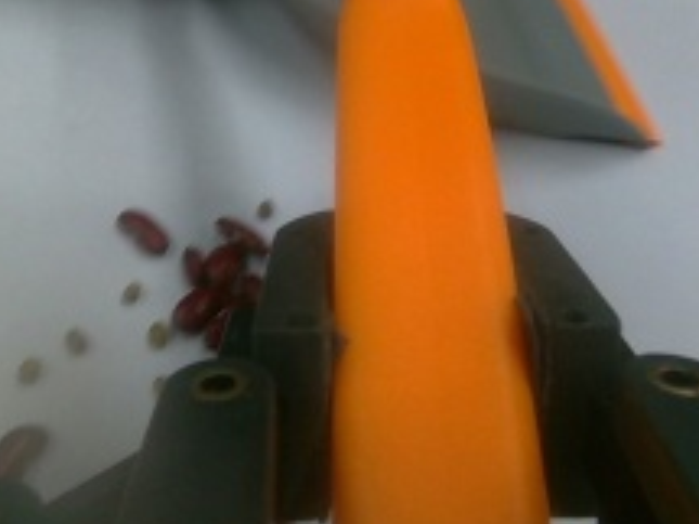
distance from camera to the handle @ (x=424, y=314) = 8.0 centimeters
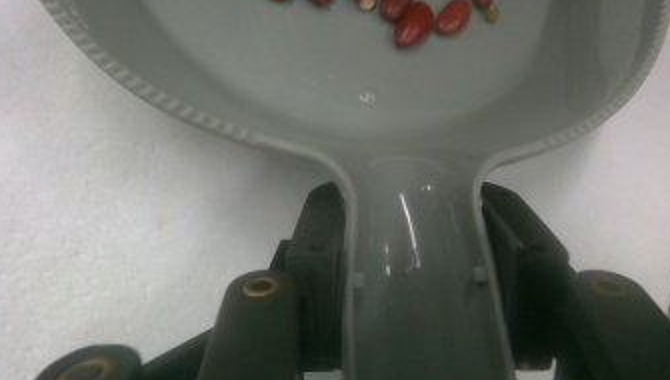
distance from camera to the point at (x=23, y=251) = 10.8 centimeters
